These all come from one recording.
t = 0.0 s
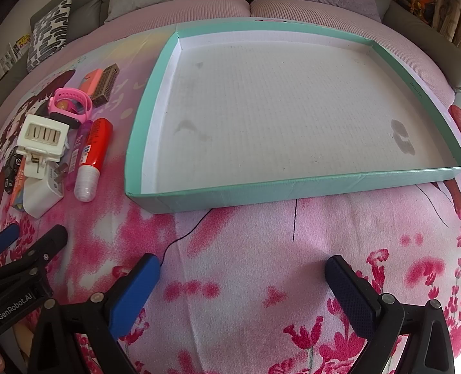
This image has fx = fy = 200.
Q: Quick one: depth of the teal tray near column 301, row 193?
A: around 0.105 meters
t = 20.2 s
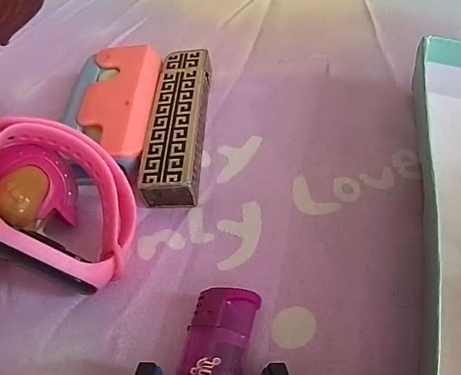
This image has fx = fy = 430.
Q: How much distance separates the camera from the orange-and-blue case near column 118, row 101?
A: around 0.174 meters
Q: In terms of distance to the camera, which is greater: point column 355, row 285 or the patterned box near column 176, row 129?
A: the patterned box near column 176, row 129
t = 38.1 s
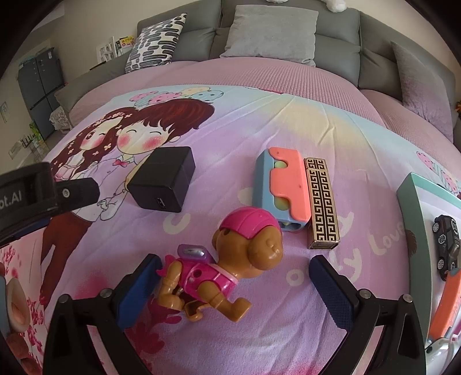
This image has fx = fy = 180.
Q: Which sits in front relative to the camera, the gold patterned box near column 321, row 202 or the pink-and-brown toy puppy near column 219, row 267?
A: the pink-and-brown toy puppy
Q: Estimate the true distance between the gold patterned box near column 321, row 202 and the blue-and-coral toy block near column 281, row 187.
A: around 0.033 meters
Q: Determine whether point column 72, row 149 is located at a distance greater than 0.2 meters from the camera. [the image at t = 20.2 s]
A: nope
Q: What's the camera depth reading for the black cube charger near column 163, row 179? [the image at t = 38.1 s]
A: around 0.118 meters
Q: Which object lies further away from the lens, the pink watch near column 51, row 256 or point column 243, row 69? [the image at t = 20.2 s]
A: point column 243, row 69
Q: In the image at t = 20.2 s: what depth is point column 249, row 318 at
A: around 0.123 meters
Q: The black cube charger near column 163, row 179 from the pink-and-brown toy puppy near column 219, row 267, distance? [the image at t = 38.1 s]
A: around 0.073 meters
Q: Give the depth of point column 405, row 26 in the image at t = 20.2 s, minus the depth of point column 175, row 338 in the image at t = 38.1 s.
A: 0.142 meters
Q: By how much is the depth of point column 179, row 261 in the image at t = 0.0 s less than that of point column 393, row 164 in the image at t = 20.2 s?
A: 0.058 meters
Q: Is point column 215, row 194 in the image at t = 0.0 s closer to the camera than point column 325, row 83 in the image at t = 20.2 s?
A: yep
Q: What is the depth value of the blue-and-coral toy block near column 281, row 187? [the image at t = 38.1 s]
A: around 0.122 meters
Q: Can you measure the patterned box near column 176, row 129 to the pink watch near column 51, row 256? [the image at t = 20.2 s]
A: around 0.071 meters
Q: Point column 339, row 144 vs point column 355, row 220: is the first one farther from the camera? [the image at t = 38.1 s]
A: yep
